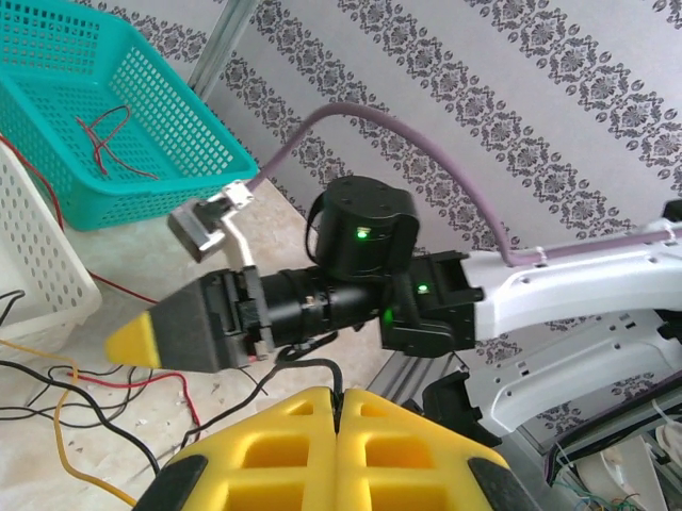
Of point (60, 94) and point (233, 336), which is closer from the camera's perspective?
point (233, 336)

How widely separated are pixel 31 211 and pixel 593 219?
727 millimetres

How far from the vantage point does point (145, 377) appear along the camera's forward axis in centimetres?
40.8

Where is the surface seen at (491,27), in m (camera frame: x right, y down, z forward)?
(0.244, -0.359, 0.642)

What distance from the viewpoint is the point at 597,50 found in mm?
591

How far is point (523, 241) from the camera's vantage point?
2.301 ft

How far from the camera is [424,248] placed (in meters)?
0.79

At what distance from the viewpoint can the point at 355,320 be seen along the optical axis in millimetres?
332

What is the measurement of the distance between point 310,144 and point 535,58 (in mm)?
417

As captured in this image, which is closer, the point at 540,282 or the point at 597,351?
the point at 540,282

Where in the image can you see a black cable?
(338, 384)

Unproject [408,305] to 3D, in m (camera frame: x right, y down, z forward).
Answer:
(0.055, 0.034, 0.311)

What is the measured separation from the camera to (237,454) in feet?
0.21

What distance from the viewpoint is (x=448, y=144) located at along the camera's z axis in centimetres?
71.8

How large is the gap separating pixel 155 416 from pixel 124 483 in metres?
0.06

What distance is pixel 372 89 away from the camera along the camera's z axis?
29.71 inches

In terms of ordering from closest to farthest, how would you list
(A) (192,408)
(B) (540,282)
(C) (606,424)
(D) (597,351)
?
(B) (540,282), (D) (597,351), (A) (192,408), (C) (606,424)

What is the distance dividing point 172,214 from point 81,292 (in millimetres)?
118
